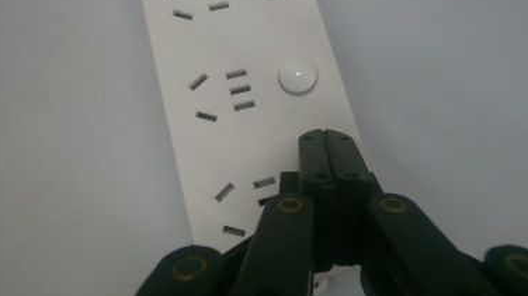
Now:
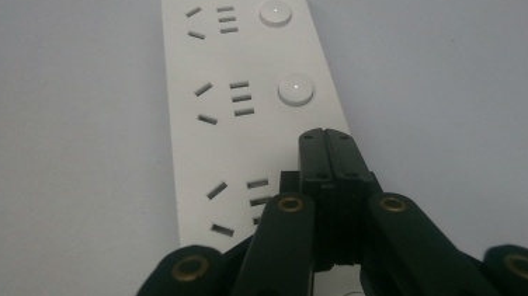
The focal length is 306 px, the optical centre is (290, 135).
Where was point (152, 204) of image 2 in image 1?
[142, 104]
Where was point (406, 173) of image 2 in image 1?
[383, 68]
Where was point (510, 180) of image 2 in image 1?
[483, 72]
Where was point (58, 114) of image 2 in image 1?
[35, 21]
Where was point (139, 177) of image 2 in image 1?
[127, 80]
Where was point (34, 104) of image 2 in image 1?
[7, 12]
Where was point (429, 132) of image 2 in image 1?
[408, 27]
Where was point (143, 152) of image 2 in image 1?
[127, 56]
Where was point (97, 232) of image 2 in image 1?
[96, 131]
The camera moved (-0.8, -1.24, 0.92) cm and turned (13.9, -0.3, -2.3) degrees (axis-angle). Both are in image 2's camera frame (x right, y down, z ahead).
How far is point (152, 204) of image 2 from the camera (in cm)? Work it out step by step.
Same point in image 1: (142, 104)
Lens distortion: small
Corrected for the turn = (142, 104) rotated by (-13.9, 0.3, 2.3) degrees = (143, 173)
Disparity in y = 173 − 204 = -31 px
Pixels from centre = 173 − 135 = 38 px
Depth = (focal length × move down − pixels from centre × move ahead) ÷ disparity = (306 × (-1.24) − 38 × 0.92) ÷ (-31) = (-379.44 − 34.96) ÷ (-31) = -414.4 ÷ (-31) = 13.4 cm
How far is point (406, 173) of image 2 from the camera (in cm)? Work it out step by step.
Same point in image 1: (383, 68)
Lens distortion: small
Corrected for the turn = (383, 68) rotated by (-13.9, 0.3, 2.3) degrees = (384, 147)
Disparity in y = 147 − 173 = -26 px
Pixels from centre = 147 − 135 = 12 px
Depth = (focal length × move down − pixels from centre × move ahead) ÷ disparity = (306 × (-1.24) − 12 × 0.92) ÷ (-26) = (-379.44 − 11.04) ÷ (-26) = -390.48 ÷ (-26) = 15.0 cm
